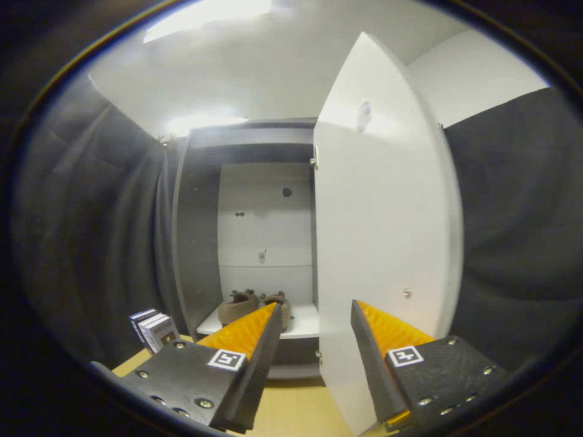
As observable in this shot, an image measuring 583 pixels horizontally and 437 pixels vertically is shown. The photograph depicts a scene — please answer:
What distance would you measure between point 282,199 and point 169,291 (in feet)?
2.556

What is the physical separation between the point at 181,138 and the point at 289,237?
105.0cm

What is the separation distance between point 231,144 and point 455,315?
3.942 feet

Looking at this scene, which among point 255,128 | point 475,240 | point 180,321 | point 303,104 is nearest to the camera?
point 255,128

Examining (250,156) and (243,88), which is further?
(243,88)

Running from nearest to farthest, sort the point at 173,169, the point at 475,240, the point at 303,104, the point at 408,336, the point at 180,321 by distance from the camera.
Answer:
1. the point at 408,336
2. the point at 475,240
3. the point at 180,321
4. the point at 173,169
5. the point at 303,104

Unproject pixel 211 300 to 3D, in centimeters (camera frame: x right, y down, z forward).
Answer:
(-27.0, 29.8, 56.4)

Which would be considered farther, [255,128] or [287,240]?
[287,240]

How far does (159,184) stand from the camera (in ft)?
3.104

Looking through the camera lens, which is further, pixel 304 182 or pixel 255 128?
pixel 304 182

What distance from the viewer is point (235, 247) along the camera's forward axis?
699 millimetres

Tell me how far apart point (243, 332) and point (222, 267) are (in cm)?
64.4

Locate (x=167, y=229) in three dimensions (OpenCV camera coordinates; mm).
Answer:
(-647, 54, 892)

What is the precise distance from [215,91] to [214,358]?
1661 millimetres

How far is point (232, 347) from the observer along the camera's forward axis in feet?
0.264

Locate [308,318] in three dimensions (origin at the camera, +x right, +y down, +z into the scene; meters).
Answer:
(0.041, 0.338, 0.520)

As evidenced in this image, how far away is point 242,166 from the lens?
0.735m

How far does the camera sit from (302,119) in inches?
17.71

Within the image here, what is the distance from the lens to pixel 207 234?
1.967ft

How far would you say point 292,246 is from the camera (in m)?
0.714

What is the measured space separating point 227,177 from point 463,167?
107.6 centimetres

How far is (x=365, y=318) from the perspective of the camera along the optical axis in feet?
0.348

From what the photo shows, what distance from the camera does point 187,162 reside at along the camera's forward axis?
438 mm
